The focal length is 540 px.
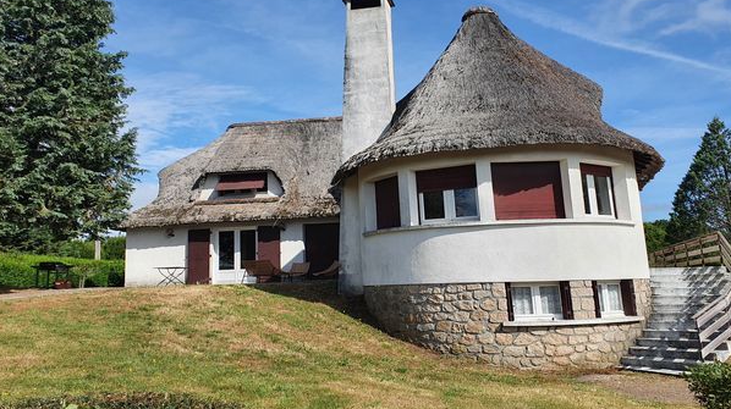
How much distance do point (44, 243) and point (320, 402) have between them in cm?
1657

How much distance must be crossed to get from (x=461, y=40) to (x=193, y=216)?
11.9m

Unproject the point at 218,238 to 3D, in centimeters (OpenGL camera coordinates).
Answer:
(-579, -134, -2111)

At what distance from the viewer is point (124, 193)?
2217cm

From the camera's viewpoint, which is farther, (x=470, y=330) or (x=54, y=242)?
(x=54, y=242)

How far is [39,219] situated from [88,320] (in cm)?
938

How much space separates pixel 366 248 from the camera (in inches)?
567

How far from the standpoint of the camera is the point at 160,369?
9032mm

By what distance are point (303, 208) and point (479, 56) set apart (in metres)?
8.93

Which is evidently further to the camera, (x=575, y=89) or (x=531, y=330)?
(x=575, y=89)

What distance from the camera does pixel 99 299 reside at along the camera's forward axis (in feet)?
47.6

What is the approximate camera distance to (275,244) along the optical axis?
2066 centimetres

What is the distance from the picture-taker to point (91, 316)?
12.7m

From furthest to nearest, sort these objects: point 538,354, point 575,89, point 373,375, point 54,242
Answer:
point 54,242, point 575,89, point 538,354, point 373,375

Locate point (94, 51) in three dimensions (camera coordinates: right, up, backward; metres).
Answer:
(-11.05, 6.24, -21.74)

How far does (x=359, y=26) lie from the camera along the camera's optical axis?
17832 millimetres

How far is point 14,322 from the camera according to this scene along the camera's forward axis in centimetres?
1172

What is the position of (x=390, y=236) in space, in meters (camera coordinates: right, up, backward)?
(0.61, -0.78, -13.34)

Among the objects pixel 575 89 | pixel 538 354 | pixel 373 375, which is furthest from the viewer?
pixel 575 89

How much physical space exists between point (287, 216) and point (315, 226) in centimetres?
118

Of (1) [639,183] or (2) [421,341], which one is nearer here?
(2) [421,341]

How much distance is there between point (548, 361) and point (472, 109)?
597 centimetres

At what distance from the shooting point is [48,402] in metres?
4.11
